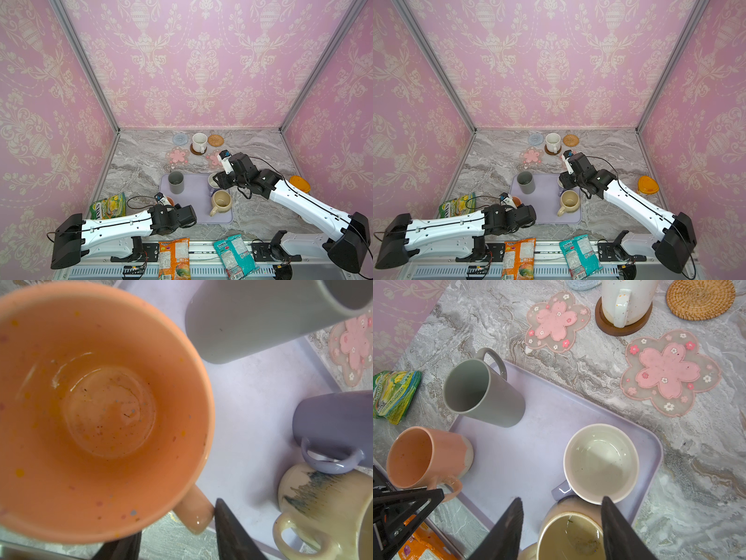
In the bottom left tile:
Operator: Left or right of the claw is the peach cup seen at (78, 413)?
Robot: left
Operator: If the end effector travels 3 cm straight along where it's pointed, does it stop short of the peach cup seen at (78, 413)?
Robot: yep
